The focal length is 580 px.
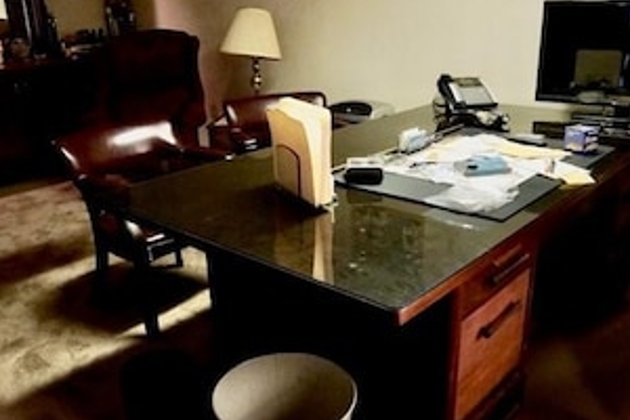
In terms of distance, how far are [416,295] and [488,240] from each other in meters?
0.30

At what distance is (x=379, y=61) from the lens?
3589 millimetres

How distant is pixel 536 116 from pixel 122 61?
2.77 metres

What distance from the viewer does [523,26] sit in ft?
9.69

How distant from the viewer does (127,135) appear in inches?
103

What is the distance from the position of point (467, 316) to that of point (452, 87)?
1.32 m

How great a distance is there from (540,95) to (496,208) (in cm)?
123

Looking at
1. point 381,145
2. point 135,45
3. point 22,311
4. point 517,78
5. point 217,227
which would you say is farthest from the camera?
point 135,45

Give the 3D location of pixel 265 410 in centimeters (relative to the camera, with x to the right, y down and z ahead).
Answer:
(-13, 53, 150)

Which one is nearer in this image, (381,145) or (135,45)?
(381,145)

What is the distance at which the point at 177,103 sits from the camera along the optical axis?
4.11 m

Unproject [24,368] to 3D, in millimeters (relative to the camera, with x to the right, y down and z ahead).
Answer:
(-1115, 606, 2168)

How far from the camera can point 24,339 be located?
2.35 meters

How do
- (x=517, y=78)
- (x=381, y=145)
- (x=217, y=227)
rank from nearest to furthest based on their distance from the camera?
(x=217, y=227)
(x=381, y=145)
(x=517, y=78)

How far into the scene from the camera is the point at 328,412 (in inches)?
58.1

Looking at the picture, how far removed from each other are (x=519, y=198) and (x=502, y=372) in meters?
0.54

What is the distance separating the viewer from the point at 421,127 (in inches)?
90.8

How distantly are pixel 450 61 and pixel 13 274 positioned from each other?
261cm

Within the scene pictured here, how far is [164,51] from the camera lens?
13.4 ft

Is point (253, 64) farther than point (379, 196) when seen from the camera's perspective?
Yes

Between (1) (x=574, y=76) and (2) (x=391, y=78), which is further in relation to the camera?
(2) (x=391, y=78)

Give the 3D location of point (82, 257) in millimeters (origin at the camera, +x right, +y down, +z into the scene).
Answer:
(-1264, 256, 3094)

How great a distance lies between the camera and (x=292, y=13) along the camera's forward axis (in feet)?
12.9
